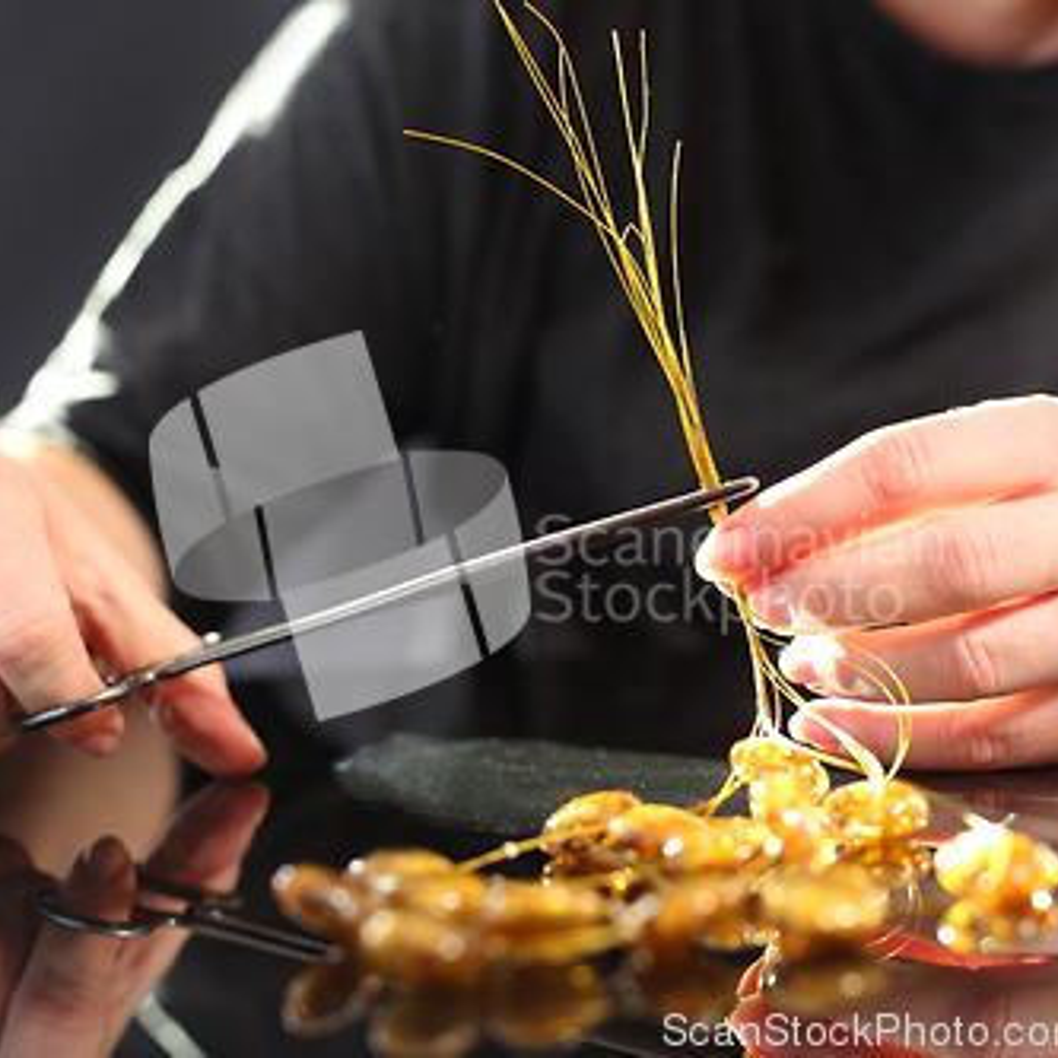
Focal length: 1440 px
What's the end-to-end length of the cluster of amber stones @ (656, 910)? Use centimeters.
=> 14.0
